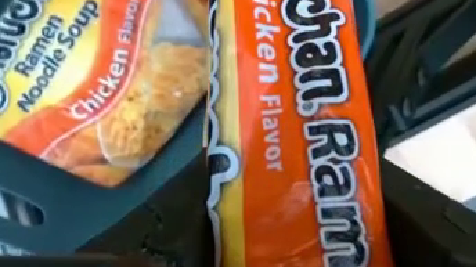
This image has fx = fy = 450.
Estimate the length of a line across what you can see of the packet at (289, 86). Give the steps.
Actual span: about 2.9 cm
Opposite edges: (208, 99), (364, 76)
Span in pixels = sqrt((364 - 208)^2 + (99 - 76)^2) = 158 px
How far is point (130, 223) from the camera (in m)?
0.067
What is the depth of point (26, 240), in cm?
21.8
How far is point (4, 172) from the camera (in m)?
0.229
